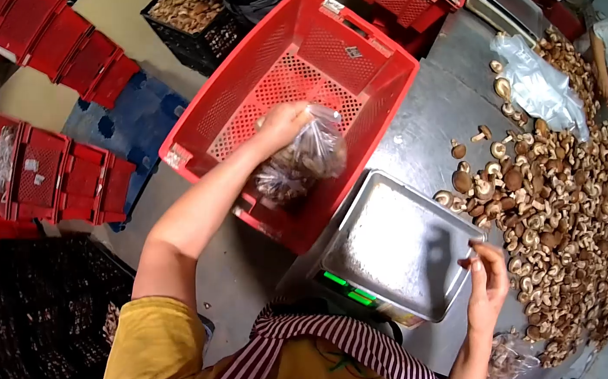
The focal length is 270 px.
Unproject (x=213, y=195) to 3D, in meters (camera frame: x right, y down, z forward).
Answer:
(-0.136, 0.010, 0.386)

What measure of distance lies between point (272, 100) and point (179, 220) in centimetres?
68.3

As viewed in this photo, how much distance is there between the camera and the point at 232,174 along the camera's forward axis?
40.3cm

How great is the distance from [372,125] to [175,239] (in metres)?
0.597

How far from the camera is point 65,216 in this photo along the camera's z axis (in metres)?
0.893

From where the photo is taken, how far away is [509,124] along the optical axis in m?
0.646

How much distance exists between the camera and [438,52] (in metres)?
0.683

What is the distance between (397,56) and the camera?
653 mm

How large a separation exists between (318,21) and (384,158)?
1.517ft

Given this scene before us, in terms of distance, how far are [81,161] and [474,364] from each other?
1564mm

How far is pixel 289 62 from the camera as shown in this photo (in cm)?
90.8

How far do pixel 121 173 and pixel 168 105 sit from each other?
0.533 metres

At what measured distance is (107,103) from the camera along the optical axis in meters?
1.473

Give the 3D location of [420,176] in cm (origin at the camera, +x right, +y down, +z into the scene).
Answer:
(30.9, -2.9, 65.6)

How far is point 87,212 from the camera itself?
106.6cm

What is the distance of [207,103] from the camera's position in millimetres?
621

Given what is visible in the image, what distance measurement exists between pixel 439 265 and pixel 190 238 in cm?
51.9

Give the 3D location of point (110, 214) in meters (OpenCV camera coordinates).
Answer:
(-1.169, 0.179, 1.300)
